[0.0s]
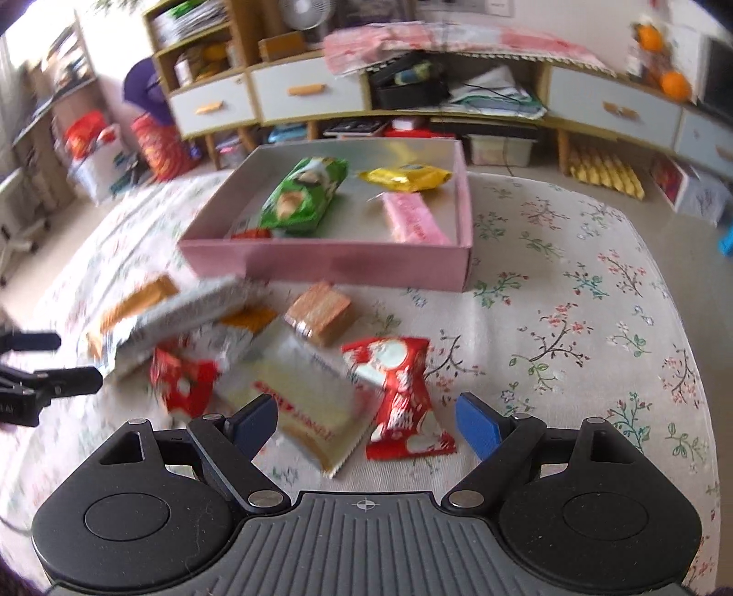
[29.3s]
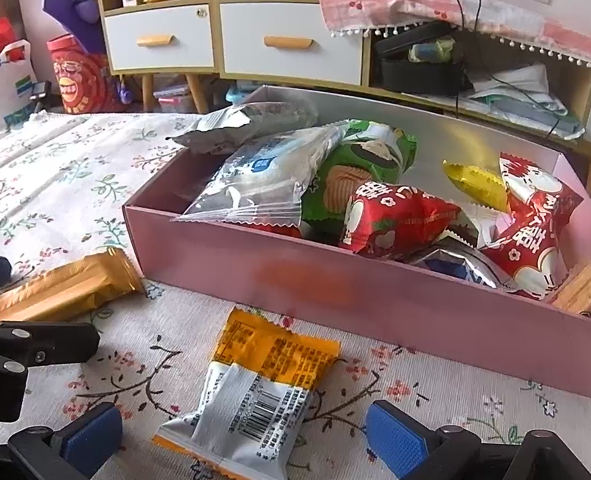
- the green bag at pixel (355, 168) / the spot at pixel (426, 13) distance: 77.4 centimeters
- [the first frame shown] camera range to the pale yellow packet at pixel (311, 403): 18.9 centimeters
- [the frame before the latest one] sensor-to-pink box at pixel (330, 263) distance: 25.7 centimeters
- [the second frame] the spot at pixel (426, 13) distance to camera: 77.8 centimeters
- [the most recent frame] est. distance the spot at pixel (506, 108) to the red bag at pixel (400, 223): 84.6 centimeters
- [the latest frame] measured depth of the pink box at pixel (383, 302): 16.5 centimeters
